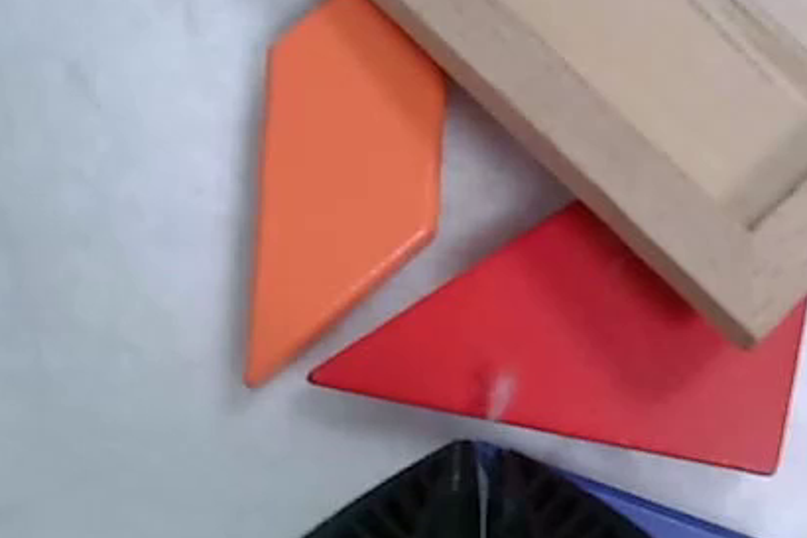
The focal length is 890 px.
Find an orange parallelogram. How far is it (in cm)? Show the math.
Position in the image: (343, 178)
Endpoints: (258, 182), (439, 195)
Size in the image = sqrt((439 - 258)**2 + (195 - 182)**2) = 181 px
Actual size ~ 2.7 cm
Distance from the camera = focal length * actual size / size in the image = 890 * 2.7 / 181 = 13.3 cm
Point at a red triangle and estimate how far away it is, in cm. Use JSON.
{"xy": [587, 343], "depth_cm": 13.6}
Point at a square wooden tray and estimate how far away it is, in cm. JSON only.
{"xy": [760, 79], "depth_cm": 13.2}
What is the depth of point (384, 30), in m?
0.14
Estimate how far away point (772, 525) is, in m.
0.14
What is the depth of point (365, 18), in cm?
13.7
